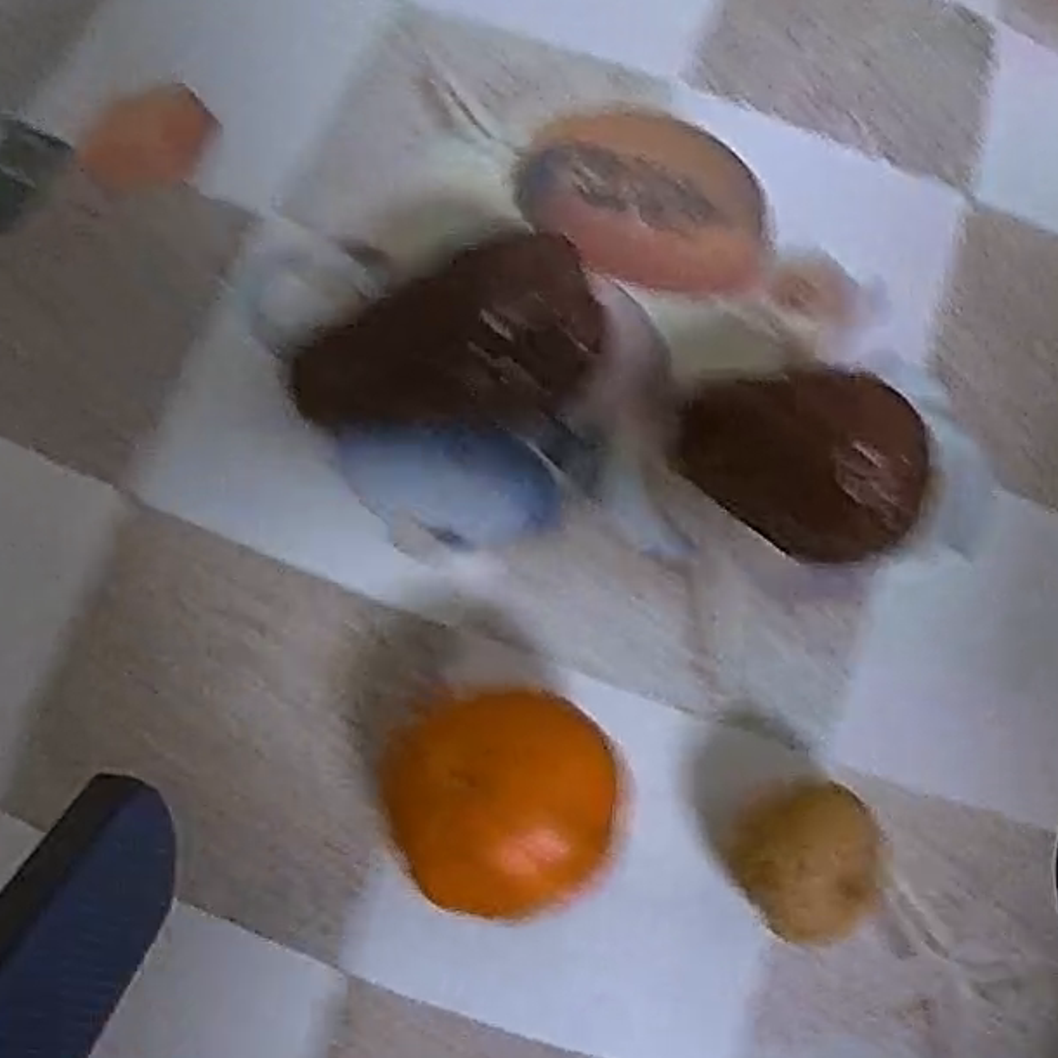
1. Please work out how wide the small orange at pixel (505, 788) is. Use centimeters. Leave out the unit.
3.4
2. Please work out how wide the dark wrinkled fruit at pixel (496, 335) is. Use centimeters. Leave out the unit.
2.7
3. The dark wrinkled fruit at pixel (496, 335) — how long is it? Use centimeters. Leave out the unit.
5.1
